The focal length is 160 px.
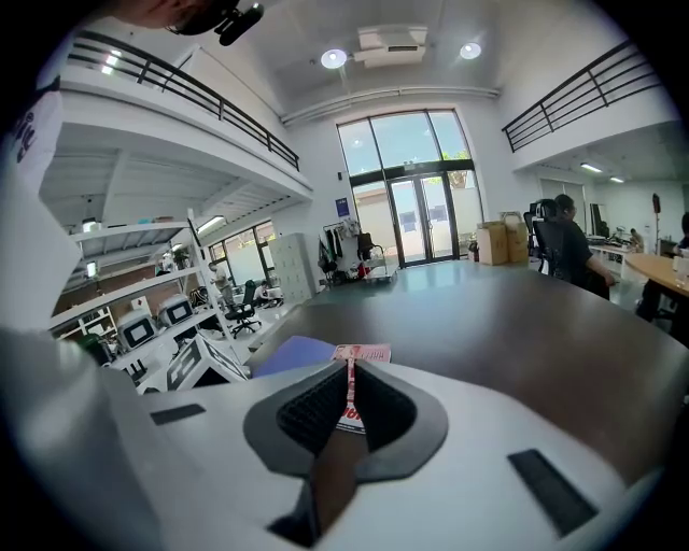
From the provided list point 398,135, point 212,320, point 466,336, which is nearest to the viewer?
point 466,336

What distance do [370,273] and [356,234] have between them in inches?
40.01

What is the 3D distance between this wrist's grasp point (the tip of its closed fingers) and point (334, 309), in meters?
0.63

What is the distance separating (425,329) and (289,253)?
413.3 centimetres

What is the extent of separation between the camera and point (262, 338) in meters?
2.49

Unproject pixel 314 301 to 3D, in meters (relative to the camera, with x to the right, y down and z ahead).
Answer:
(-0.727, 0.488, 3.454)

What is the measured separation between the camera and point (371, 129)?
3519mm

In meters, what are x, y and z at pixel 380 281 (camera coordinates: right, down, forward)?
(0.757, 0.046, 3.760)

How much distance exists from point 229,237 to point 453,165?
734.2 centimetres

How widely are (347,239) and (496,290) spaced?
3650 millimetres

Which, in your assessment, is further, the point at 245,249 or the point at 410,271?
the point at 245,249

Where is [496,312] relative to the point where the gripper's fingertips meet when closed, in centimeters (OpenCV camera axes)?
(49.0, 5.5, 30.7)

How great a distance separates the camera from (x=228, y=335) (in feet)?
4.46

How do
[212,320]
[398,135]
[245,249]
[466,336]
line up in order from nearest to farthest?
1. [466,336]
2. [212,320]
3. [398,135]
4. [245,249]

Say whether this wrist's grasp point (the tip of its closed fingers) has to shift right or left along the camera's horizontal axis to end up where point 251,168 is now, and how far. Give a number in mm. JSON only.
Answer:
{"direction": "left", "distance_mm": 1392}

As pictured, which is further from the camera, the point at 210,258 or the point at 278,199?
the point at 210,258

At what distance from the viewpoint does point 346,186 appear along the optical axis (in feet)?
12.62

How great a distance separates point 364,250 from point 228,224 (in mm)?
4537

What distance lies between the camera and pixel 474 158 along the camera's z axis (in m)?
3.07

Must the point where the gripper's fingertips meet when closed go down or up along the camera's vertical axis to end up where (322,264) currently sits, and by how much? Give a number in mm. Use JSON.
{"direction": "up", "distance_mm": 443}

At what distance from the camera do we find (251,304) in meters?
3.14

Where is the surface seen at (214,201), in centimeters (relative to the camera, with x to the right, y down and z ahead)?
(-257.8, -150.3, 242.7)

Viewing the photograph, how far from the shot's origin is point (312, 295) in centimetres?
436.7

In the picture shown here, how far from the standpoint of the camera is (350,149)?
3.76 m

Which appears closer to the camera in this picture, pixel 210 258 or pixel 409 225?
pixel 409 225

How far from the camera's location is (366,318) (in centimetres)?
59.8

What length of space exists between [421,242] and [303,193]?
3324 millimetres
